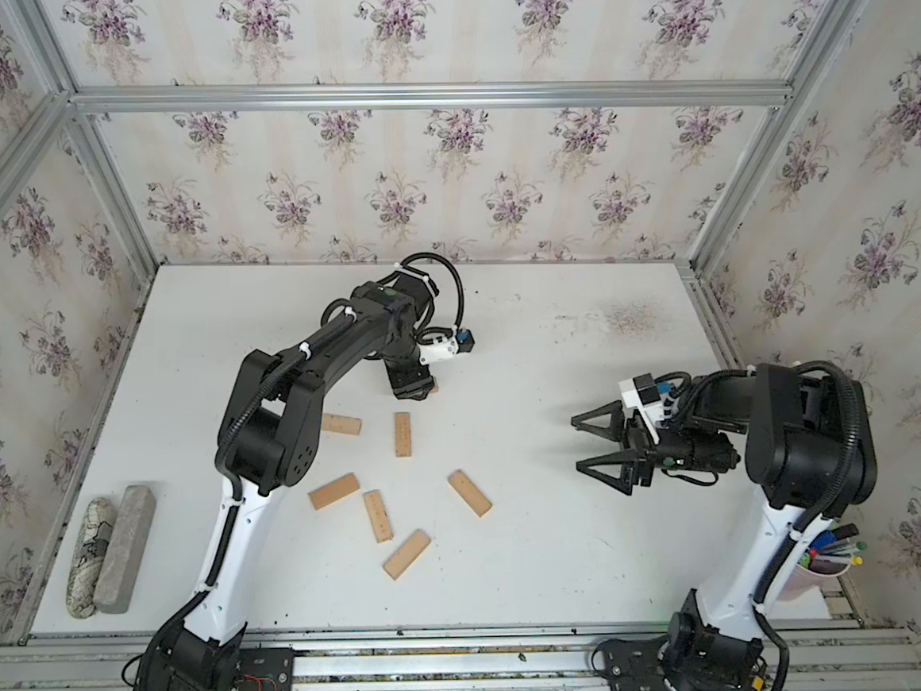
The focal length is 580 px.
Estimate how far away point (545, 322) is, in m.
1.137
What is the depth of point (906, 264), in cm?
79.9
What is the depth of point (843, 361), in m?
0.908
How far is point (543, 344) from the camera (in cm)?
111.2
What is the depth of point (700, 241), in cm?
124.8
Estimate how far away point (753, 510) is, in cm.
58.8
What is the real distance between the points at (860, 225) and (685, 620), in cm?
63.1
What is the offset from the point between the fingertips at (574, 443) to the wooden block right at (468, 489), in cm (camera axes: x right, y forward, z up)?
-14.8, 6.8, -8.7
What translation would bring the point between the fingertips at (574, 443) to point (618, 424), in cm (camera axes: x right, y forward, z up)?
7.6, 3.3, 2.2
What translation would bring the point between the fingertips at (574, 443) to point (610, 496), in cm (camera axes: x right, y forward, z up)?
3.4, -5.2, -6.1
